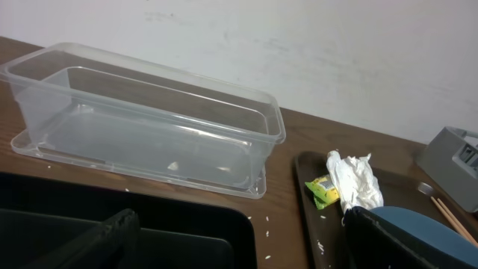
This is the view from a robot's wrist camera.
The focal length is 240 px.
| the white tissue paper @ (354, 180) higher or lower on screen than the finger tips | Higher. |
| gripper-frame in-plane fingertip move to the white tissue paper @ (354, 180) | Right: 16.9cm, then down: 14.6cm. |
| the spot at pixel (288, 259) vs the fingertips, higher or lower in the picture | Lower. |
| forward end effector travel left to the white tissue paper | 22.3cm. |
